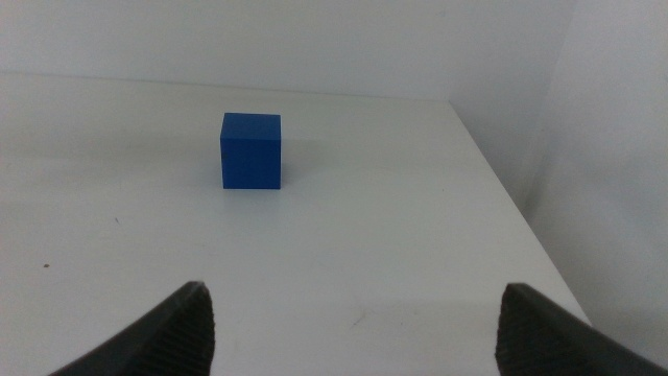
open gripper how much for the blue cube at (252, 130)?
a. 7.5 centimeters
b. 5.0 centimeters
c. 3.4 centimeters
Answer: b
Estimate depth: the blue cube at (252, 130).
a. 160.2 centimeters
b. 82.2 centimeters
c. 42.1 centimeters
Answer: c
